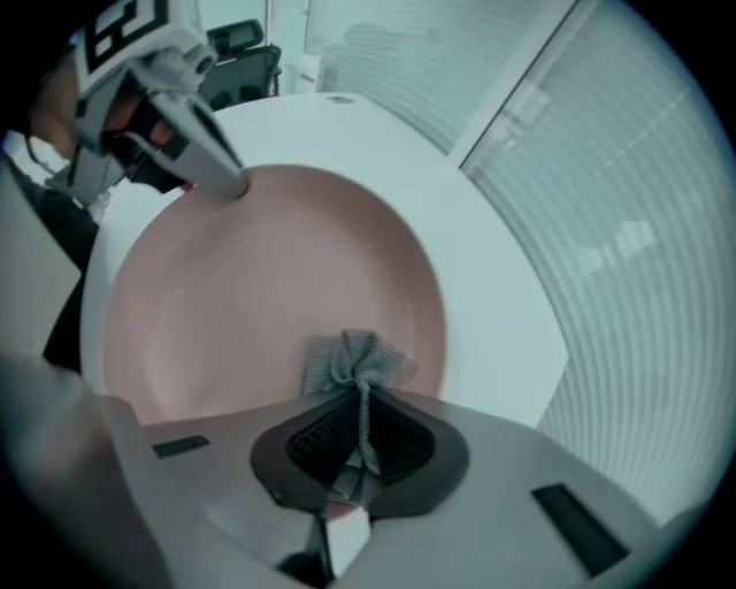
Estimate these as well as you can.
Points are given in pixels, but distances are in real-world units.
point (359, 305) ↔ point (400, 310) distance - 3.0 centimetres
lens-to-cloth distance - 11.1 centimetres
